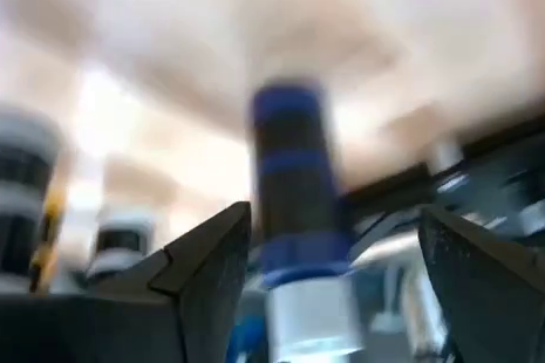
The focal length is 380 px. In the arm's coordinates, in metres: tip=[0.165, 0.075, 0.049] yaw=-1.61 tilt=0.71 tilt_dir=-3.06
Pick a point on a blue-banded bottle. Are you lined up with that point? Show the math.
Blue-banded bottle: at (299, 224)
Going straight down, the gripper lands at: (314, 48)
Gap right in the picture ~ -0.011 m
Gap up in the picture ~ -0.018 m
Picture right, in the arm's axes = (cos(yaw), sin(yaw)) = (cos(-1.61), sin(-1.61)) = (-0.039, -0.999)
Picture up, in the arm's axes = (-sin(yaw), cos(yaw)) = (0.999, -0.039)
Move = gap right * picture right + gap up * picture up = -0.011 * (-0.039, -0.999) + (-0.018) * (0.999, -0.039) = (-0.018, 0.012) m
New position = tip + move = (0.165, 0.075) + (-0.018, 0.012) = (0.147, 0.087) m
Distance to move = sqrt((-0.018)**2 + 0.012**2) = 0.022 m
Lined up (within 0.02 m)? 0.022 >= 0.02, so no
